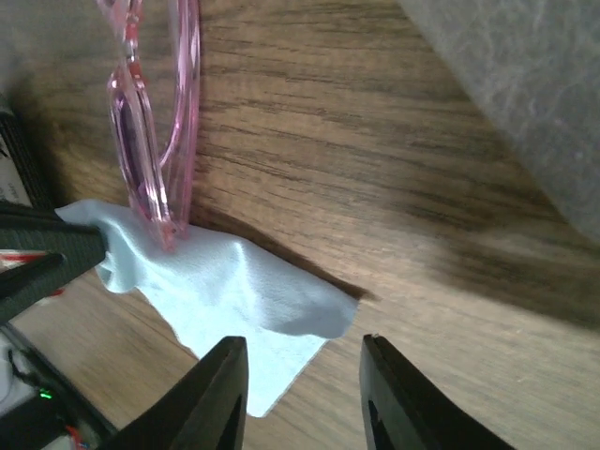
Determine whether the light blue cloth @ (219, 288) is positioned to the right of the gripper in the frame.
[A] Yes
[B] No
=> [B]
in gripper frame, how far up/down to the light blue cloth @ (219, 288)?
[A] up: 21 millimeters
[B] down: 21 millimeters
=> [B]
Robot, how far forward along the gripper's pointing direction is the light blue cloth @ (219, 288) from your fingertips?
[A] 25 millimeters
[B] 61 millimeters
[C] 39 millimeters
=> [B]
